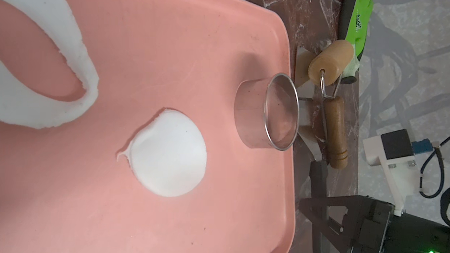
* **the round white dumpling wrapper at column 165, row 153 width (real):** 6 centimeters
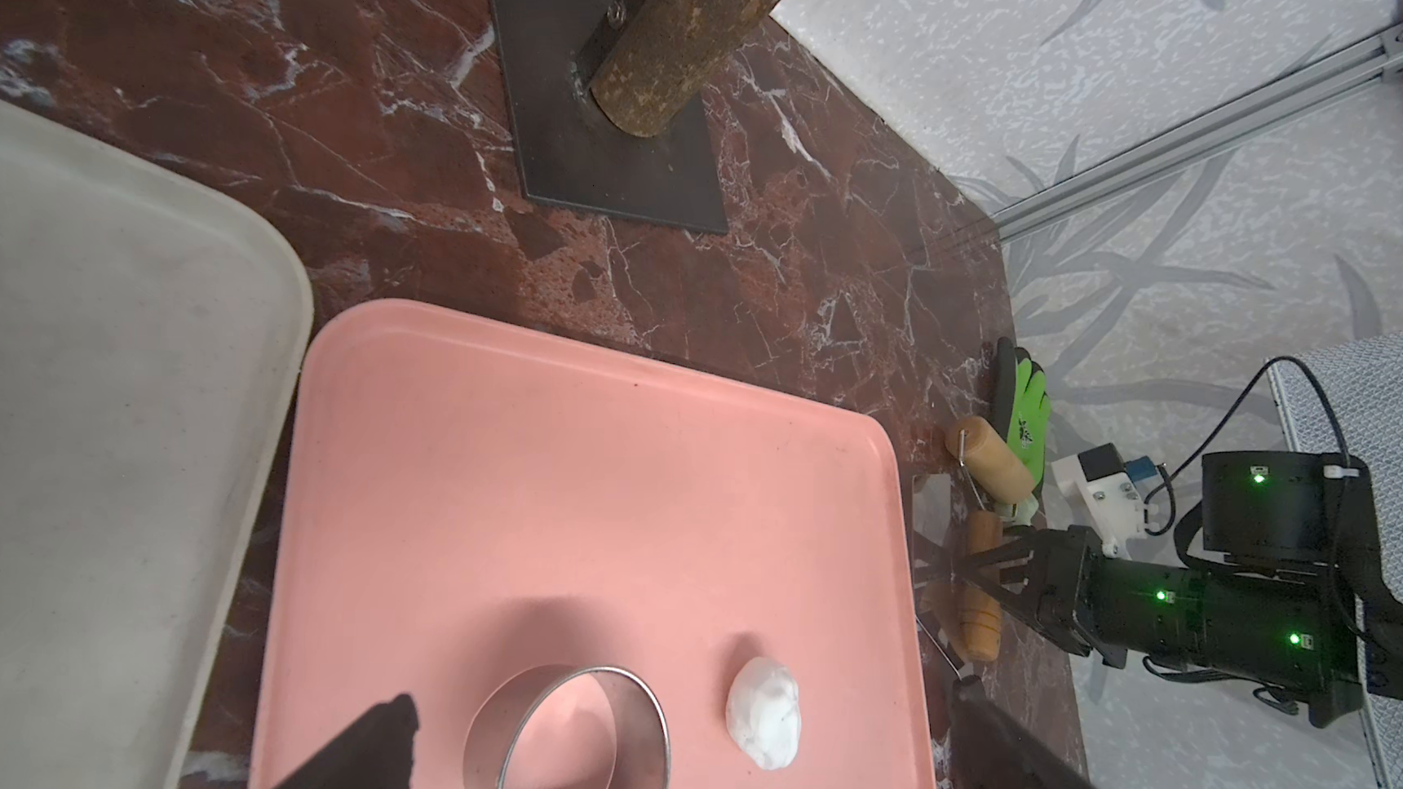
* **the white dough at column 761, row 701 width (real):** 4 centimeters
